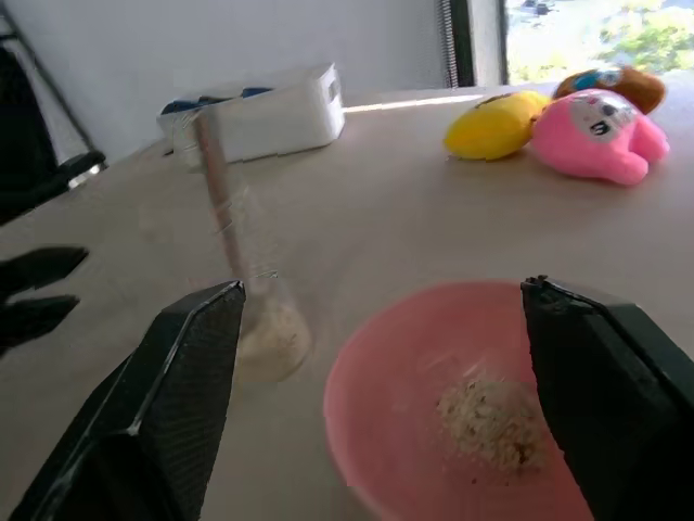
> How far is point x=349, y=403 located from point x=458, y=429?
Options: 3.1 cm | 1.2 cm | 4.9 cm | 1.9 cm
4.9 cm
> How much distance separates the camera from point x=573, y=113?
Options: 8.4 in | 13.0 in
13.0 in
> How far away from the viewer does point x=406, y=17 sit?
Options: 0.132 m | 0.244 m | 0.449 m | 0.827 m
0.827 m
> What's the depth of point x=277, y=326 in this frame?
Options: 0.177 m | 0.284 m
0.284 m
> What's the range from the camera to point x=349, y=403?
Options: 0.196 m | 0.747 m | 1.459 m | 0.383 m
0.196 m
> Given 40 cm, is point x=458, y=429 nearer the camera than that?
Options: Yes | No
Yes
